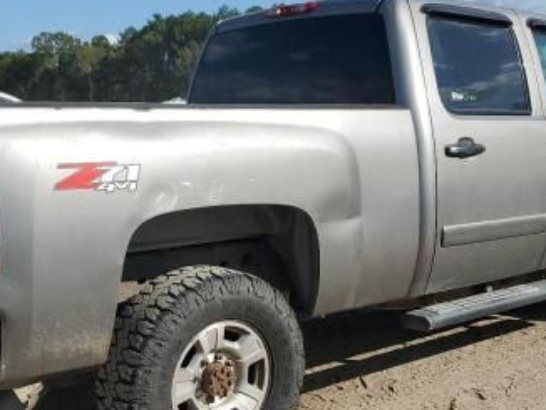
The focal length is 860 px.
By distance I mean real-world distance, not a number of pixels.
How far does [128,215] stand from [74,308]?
0.37 metres

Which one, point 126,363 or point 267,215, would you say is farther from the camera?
point 267,215

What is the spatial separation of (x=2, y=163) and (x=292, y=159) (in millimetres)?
1180

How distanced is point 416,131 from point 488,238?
752 millimetres

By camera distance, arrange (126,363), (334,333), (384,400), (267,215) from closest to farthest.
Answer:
(126,363) → (267,215) → (384,400) → (334,333)

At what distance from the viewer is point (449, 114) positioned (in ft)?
13.5

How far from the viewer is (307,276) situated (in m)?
3.71

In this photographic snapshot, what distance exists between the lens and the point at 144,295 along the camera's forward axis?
10.3ft

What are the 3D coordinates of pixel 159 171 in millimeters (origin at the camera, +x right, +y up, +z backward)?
(-399, 117, -3067)

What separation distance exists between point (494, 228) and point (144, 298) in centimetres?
198

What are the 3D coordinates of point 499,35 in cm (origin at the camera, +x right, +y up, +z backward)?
(121, 90, -468)

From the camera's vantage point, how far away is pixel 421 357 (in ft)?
16.2

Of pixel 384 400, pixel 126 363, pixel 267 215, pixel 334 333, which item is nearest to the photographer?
pixel 126 363

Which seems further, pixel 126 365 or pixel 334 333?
pixel 334 333

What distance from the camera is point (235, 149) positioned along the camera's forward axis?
3.30 metres

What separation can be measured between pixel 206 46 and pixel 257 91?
26.7 inches

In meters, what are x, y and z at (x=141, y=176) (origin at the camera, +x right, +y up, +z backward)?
(-0.46, 0.10, -3.01)

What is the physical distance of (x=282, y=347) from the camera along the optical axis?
11.2 feet

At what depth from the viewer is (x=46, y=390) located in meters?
3.31

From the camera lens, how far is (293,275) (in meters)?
3.78

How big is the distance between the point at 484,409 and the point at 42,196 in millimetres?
2420

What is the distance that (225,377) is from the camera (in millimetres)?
3315

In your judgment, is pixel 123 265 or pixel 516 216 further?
pixel 516 216
